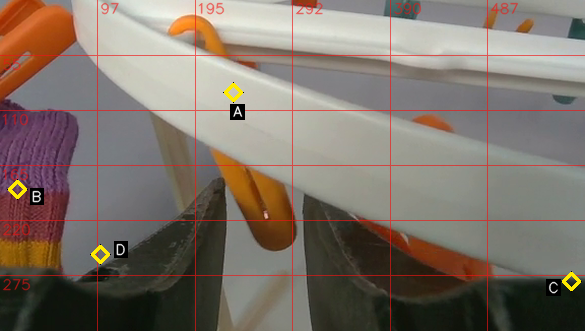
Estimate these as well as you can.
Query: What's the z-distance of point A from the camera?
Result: 8.8 cm
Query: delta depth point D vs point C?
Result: 70.8 cm
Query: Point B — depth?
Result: 12.8 cm
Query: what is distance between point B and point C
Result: 13.9 cm
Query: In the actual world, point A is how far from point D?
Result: 74.7 cm
